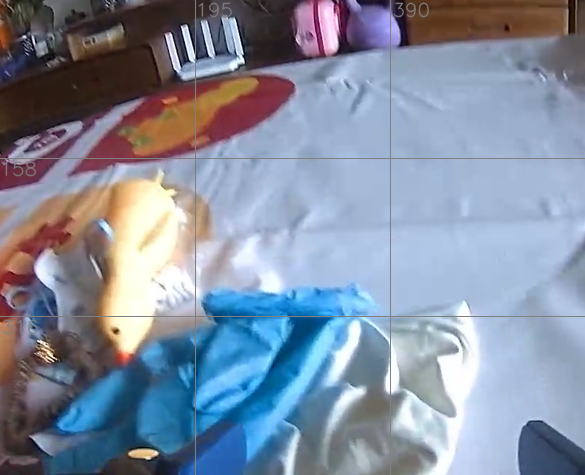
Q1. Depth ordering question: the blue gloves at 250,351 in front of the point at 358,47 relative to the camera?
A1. Yes

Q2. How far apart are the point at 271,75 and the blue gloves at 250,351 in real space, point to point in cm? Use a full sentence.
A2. From the point at 271,75 to the blue gloves at 250,351 it is 46.2 centimeters.

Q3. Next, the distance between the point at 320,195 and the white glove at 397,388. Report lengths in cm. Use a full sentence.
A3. The white glove at 397,388 lies at a distance from the point at 320,195 of about 19.1 centimeters.

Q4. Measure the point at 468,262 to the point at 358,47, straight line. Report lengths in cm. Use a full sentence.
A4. Measured point to point, the point at 468,262 and the point at 358,47 are 152.0 centimeters apart.

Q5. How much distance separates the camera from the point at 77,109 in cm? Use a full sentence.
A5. The z-distance from the camera to the point at 77,109 is 194.8 centimeters.

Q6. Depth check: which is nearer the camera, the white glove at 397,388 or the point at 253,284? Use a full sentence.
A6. In the comparison between the white glove at 397,388 and the point at 253,284, the closer to the camera is the white glove at 397,388.

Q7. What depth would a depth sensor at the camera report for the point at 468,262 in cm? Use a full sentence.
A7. The depth of the point at 468,262 is 27.9 centimeters.

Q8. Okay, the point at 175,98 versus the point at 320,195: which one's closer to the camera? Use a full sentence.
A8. Of the point at 175,98 and the point at 320,195, the lower depth value goes to the point at 320,195.

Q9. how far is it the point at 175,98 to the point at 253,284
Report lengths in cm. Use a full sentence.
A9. The distance of the point at 175,98 from the point at 253,284 is about 40.2 centimeters.

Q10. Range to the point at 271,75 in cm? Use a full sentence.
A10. The estimated depth of the point at 271,75 from the camera is 62.6 centimeters.

